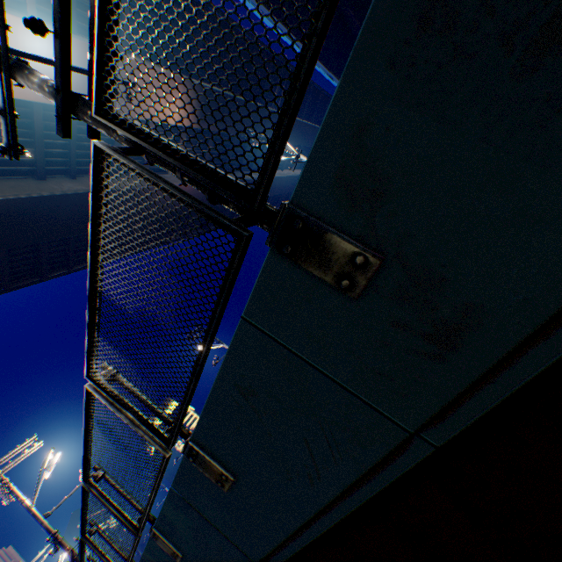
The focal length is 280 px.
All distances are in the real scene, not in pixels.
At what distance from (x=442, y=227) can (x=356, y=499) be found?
204 cm

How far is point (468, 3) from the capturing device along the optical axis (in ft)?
3.14

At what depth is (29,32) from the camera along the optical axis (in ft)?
27.2

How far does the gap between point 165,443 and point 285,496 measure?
121cm

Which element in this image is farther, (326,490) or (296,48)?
(296,48)

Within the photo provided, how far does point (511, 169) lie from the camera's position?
106cm

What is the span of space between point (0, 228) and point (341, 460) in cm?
1400

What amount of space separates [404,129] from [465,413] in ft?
4.74

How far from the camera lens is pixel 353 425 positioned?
5.94ft

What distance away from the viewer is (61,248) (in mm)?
14602

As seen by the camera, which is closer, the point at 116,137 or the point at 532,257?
the point at 532,257

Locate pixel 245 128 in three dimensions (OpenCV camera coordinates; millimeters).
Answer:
(-165, -709, 1308)

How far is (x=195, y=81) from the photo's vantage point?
15.2 meters

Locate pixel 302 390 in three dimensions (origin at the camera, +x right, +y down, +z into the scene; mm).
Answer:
(145, 737, 1894)

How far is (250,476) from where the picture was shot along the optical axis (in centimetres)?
252

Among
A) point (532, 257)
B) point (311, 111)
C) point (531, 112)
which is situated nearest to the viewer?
point (531, 112)

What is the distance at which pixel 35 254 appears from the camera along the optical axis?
13.6 meters

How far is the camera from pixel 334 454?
6.48 feet

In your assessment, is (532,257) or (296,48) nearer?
(532,257)

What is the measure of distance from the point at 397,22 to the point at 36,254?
17.6m

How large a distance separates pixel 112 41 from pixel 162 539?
5.54 m

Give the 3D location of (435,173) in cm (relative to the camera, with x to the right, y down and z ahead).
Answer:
(64, -45, 116)

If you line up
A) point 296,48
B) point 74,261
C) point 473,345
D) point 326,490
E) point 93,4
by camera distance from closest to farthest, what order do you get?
point 473,345 → point 326,490 → point 93,4 → point 74,261 → point 296,48
